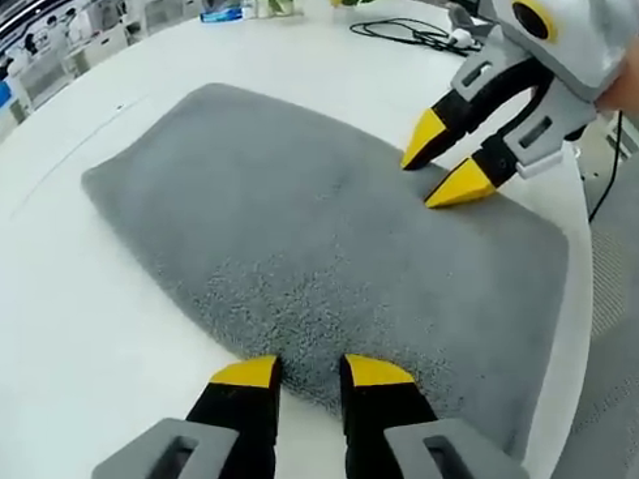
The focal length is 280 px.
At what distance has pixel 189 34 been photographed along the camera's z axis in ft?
1.77

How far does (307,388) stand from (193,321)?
0.07m

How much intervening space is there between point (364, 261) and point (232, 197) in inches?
3.63

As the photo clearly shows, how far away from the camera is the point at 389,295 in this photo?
0.456 ft

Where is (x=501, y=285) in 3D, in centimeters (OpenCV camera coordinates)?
(11.0, 2.8, 14.1)

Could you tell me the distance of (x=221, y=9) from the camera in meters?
0.58

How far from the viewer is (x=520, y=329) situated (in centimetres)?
12.5

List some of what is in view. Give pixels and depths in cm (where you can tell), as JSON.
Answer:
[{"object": "cable", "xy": [416, 33]}, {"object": "grey towel", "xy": [318, 255], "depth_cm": 15.1}, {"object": "white table", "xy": [44, 307]}]

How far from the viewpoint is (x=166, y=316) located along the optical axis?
13.9cm

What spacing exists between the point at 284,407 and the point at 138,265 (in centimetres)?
12.9

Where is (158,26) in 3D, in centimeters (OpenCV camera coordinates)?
(-146.4, -189.8, 161.1)

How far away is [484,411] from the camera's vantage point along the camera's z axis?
0.335 ft

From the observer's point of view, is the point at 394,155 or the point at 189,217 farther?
the point at 394,155

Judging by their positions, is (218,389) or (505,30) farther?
(505,30)

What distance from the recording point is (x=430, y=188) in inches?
7.30

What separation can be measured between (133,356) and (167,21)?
112.97 inches

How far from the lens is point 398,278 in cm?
14.4

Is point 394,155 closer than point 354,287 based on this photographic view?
No
